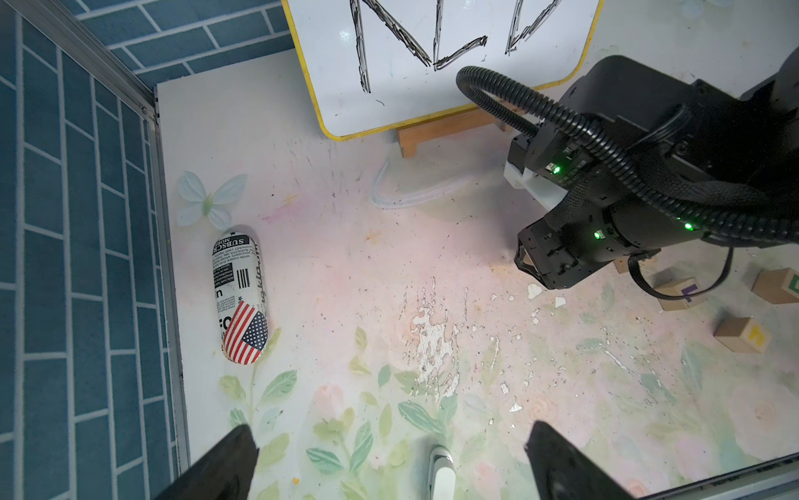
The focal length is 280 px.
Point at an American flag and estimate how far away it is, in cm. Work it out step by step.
Location: (245, 336)
Opposite edges: (228, 326), (265, 344)
Size in pixels = sqrt((265 - 228)**2 + (344 - 326)**2) = 41 px
Actual size ~ 5.0 cm
Distance from the camera = focal length * actual size / size in pixels = 280 * 5.0 / 41 = 34.1 cm
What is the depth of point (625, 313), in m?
0.365
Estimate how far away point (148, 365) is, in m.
0.386
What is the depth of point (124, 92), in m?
0.448
